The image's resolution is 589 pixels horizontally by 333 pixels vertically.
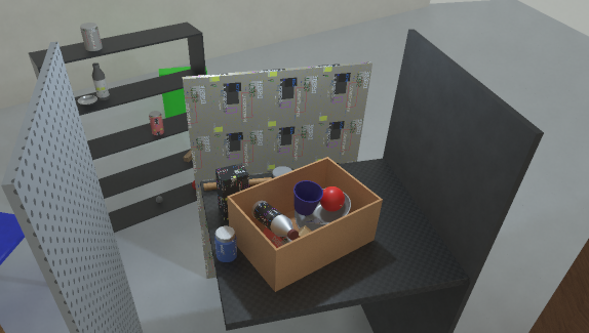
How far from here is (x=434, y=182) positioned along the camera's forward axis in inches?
58.99

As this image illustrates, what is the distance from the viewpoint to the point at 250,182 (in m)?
1.652

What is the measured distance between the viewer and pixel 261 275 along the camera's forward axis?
1.335m

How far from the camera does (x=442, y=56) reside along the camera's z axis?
1.385m

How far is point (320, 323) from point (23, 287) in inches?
60.05

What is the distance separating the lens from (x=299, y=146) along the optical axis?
204.6 cm

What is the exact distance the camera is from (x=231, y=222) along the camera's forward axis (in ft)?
4.587

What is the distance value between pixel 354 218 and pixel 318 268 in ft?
0.612

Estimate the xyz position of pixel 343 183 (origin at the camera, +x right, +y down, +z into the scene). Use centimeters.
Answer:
(15.9, 5.8, 150.5)

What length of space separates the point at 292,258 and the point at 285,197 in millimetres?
297

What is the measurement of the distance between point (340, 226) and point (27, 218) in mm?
788

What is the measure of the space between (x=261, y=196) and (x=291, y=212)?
16.9 cm

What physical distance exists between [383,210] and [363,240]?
0.643ft

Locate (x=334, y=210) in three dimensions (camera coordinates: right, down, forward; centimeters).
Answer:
(12.1, 13.5, 140.5)

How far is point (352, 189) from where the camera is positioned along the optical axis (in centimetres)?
147.2

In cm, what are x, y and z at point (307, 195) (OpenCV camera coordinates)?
(4.0, 8.9, 142.6)

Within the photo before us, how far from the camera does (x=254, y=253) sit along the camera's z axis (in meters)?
1.319

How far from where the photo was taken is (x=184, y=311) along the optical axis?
2.222m
